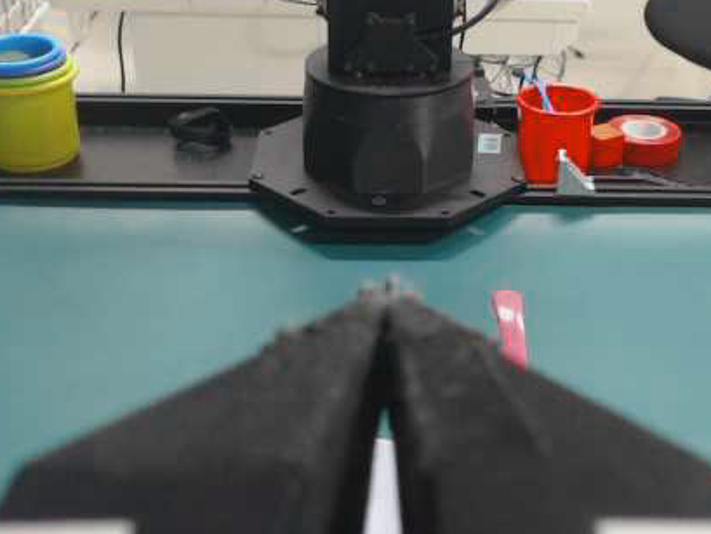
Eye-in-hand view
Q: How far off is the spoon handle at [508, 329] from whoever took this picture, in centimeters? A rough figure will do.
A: about 67 centimeters
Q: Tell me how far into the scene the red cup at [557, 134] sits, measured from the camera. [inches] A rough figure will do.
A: about 34 inches
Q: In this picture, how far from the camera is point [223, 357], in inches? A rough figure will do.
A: about 26 inches
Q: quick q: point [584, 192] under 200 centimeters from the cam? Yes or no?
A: yes
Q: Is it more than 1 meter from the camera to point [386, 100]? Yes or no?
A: no
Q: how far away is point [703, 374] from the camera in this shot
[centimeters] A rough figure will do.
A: about 65 centimeters
